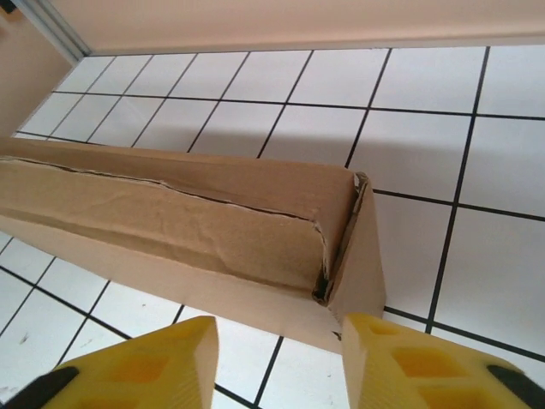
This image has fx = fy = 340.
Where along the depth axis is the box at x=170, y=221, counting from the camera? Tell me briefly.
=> That's 0.151m.
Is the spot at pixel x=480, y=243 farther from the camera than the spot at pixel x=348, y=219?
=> yes
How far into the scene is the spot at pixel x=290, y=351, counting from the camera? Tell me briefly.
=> About 0.258m.
